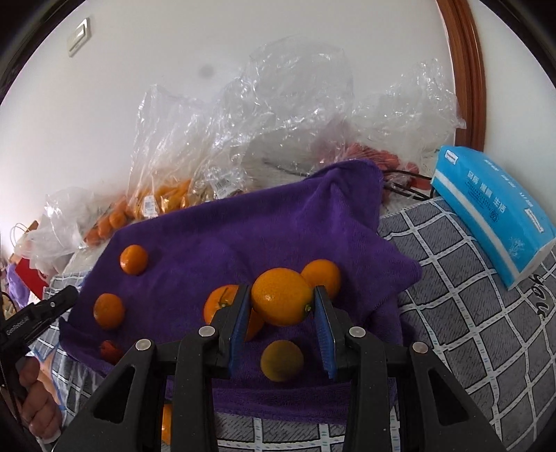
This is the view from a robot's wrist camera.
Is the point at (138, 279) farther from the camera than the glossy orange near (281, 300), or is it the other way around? the point at (138, 279)
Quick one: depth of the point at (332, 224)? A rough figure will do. around 19 centimeters
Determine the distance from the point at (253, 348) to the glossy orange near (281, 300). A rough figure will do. around 6 centimeters
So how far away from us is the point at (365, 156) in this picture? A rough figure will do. around 26 centimeters
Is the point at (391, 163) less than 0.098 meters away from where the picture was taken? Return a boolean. false
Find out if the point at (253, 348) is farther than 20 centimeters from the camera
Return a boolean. false
